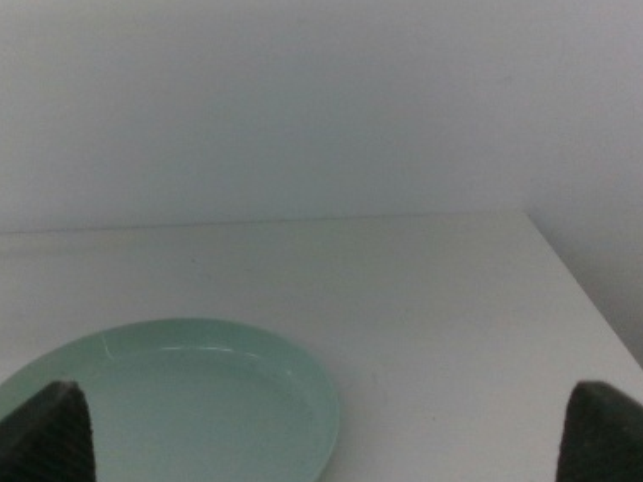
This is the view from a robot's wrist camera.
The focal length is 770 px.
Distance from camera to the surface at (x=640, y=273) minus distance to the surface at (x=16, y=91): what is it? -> Approximately 11.1 cm
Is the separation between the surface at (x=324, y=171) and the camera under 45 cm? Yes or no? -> No
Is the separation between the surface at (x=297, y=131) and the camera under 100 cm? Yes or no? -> Yes
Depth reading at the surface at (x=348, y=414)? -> Approximately 42.3 cm
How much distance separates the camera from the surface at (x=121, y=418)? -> Approximately 41.3 cm
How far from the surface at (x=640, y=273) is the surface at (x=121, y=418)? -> Approximately 49.6 cm
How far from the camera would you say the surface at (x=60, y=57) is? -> Approximately 58.9 cm
